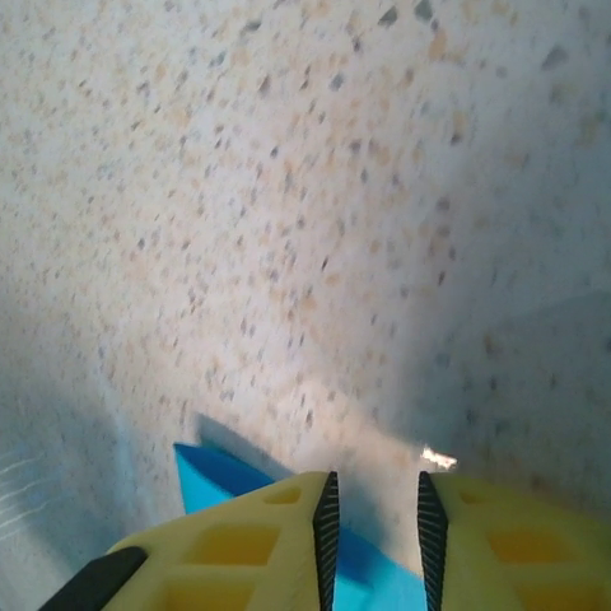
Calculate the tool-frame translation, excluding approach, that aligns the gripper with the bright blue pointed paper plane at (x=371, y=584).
Left 1 millimetre and down 36 millimetres.
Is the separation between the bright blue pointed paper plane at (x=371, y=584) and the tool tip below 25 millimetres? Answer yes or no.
No.
